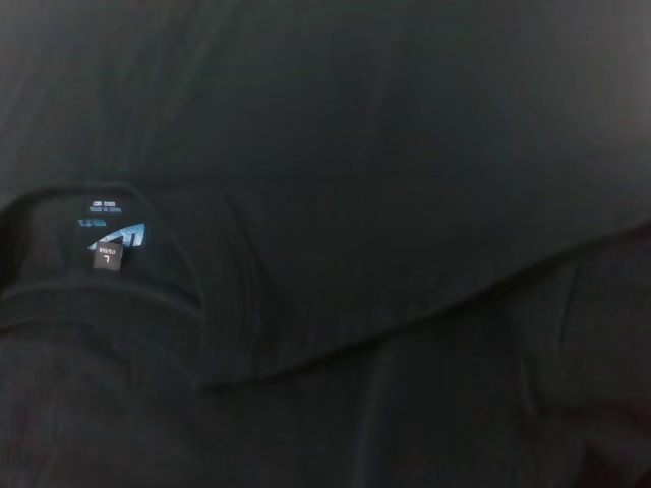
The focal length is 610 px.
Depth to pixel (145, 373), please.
28.5 cm
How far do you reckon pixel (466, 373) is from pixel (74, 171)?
26.0 cm
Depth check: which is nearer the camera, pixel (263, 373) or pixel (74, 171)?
pixel (263, 373)
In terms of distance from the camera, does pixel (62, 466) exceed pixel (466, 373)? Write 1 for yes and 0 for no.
1
